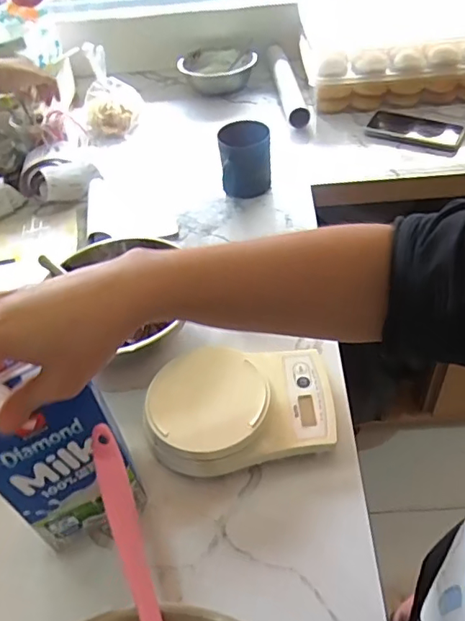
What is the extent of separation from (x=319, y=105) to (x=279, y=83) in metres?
0.107

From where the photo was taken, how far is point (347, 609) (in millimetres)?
421

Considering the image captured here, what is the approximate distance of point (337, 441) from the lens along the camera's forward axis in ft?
1.674

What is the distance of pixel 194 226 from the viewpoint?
792 mm

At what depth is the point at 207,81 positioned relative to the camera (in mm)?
1050

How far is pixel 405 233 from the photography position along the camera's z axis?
1.130 ft

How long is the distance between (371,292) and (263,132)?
48.4 centimetres

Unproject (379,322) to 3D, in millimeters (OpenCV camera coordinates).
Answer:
(108, 9, 378)

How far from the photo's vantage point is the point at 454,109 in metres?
0.968

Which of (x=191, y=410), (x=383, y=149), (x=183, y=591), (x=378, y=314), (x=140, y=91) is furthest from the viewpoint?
(x=140, y=91)

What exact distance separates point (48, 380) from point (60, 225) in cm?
58.4

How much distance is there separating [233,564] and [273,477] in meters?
0.085

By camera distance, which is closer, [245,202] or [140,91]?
[245,202]

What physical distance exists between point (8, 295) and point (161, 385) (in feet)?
0.822

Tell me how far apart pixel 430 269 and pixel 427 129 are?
2.499ft

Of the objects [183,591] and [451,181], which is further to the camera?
[451,181]

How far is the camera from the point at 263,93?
3.421 feet

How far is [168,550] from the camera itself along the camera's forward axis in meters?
0.466

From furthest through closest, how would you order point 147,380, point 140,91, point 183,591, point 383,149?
1. point 140,91
2. point 383,149
3. point 147,380
4. point 183,591

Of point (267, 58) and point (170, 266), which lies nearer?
point (170, 266)

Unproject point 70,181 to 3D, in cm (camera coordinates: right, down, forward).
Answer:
(-25.2, -20.1, 82.8)

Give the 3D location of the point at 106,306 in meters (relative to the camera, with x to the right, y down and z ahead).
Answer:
(-0.074, -0.002, 0.310)

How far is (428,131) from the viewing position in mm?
962
